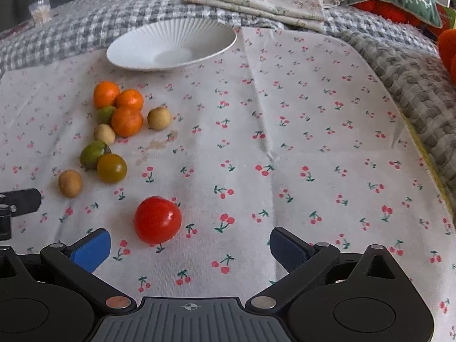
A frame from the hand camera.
Prompt: Does the red tomato at <157, 217> fit in 2cm of space side to side? Answer yes or no.
Response: no

Prompt: In terms of distance to the camera, which is greater: the white ribbed plate at <164, 44> or the red tomato at <157, 217>? Use a full sentence.
Response: In terms of distance to the camera, between the white ribbed plate at <164, 44> and the red tomato at <157, 217> the larger belongs to the white ribbed plate.

Prompt: How far is the cherry-print cloth at <286, 131> from where the picture was taken? Tell me briefly.
Response: The depth of the cherry-print cloth at <286, 131> is 26.1cm.

Prompt: Any idea how far the white ribbed plate at <164, 44> is from the cherry-print cloth at <286, 131>? Use a full sentence.
Response: The distance separating the white ribbed plate at <164, 44> and the cherry-print cloth at <286, 131> is roughly 29.2cm.

